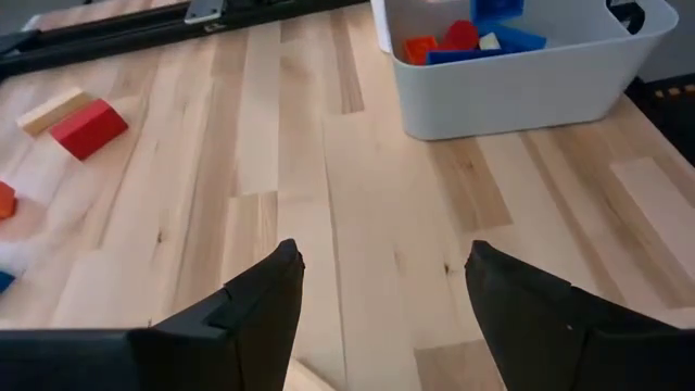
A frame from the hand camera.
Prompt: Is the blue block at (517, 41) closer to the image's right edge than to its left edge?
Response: yes

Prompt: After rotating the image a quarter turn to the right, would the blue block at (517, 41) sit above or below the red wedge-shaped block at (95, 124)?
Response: below

